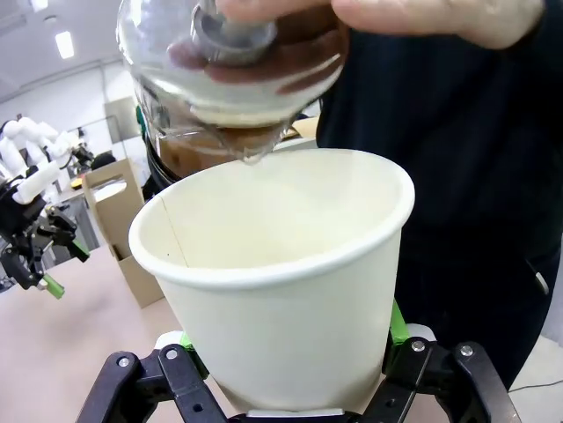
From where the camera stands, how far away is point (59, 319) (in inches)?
18.83

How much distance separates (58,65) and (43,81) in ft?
2.780

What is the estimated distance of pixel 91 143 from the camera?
5.248 meters

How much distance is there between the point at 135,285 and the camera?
468 mm

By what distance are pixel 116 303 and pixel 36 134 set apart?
190.1 centimetres

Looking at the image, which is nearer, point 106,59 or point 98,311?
point 98,311

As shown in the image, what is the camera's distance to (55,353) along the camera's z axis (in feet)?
1.268

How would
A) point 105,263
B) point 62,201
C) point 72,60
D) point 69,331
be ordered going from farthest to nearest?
point 72,60 → point 62,201 → point 105,263 → point 69,331

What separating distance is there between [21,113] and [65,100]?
37.16 inches

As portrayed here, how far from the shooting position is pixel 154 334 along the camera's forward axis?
1.359ft

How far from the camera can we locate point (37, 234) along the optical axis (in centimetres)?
37.5

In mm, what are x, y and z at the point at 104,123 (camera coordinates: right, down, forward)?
(-3373, -1812, 5313)

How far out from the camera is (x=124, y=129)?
5.506m

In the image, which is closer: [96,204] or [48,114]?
[96,204]

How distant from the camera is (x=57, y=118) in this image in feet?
15.726

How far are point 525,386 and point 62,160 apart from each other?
2.812 metres

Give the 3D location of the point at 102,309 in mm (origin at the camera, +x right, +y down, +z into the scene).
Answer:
(-315, 160, 492)
